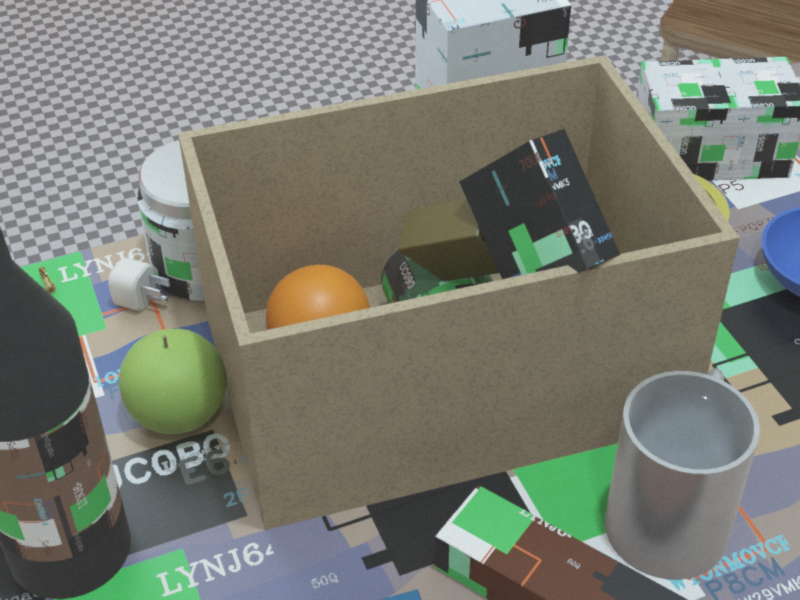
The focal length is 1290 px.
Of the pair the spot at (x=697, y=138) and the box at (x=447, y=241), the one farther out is the spot at (x=697, y=138).
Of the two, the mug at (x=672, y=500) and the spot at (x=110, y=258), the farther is the spot at (x=110, y=258).
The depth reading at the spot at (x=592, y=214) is 29.3 in.
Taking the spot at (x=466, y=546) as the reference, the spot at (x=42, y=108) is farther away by 77.1 in.
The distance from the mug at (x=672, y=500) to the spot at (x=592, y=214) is 6.7 in.
